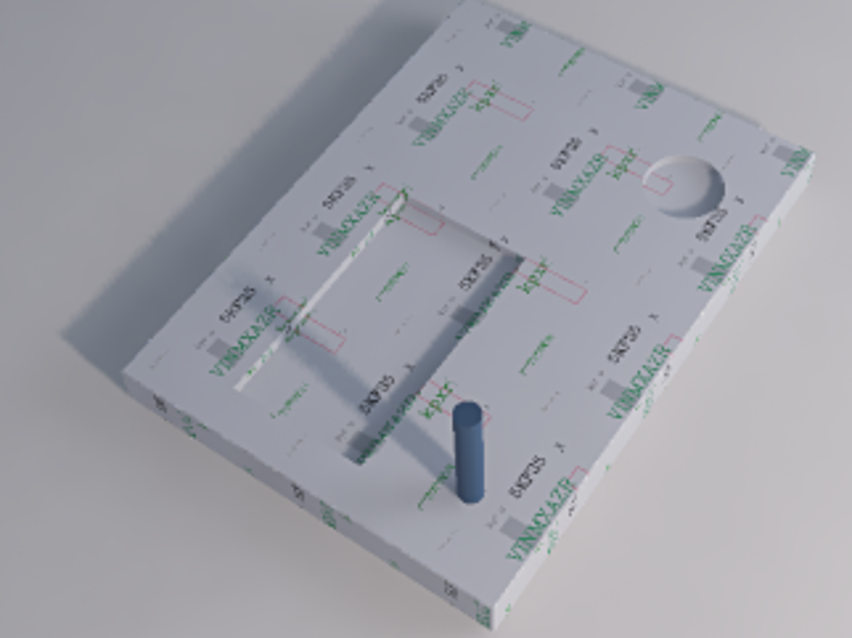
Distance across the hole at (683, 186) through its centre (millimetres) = 27
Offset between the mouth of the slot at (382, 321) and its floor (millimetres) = 4
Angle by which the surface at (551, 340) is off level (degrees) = 0
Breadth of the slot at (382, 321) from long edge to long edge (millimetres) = 49
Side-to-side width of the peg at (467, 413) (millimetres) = 8
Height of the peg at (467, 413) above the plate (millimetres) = 45
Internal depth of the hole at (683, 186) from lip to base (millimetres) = 4
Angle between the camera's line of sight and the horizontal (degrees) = 57
